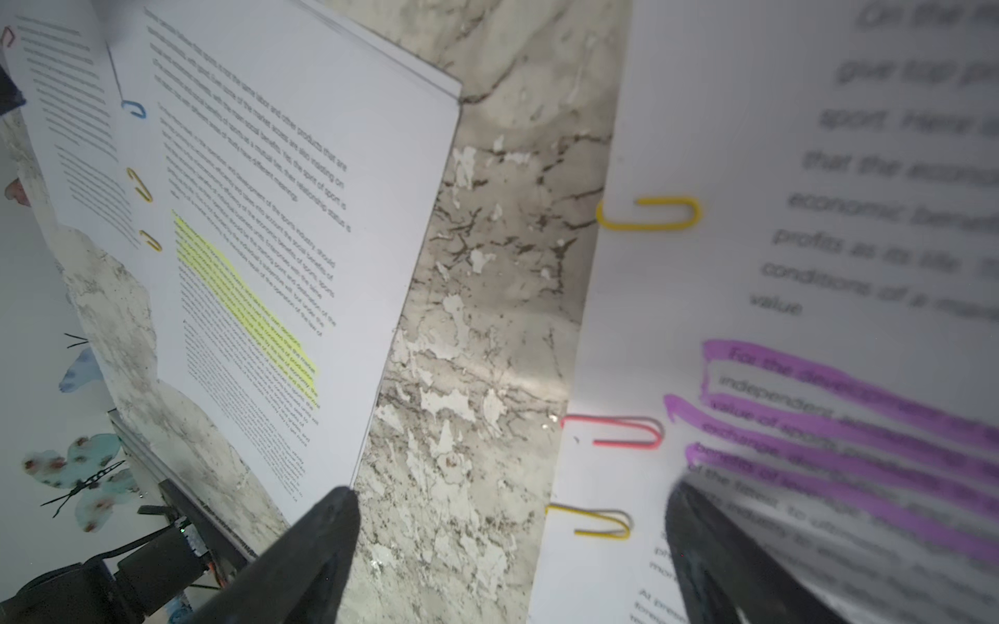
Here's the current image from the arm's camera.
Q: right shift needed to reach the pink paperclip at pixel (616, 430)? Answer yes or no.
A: yes
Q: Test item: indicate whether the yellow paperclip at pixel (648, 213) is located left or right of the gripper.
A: right
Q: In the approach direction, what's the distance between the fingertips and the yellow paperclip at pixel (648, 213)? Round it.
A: 0.02 meters
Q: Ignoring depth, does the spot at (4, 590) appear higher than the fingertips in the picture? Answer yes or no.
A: no
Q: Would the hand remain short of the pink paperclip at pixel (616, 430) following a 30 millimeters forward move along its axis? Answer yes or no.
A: no
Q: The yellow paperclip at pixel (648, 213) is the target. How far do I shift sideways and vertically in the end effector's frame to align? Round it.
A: 0.03 meters right; 0.07 meters up
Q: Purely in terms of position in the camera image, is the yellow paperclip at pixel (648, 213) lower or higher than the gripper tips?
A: higher
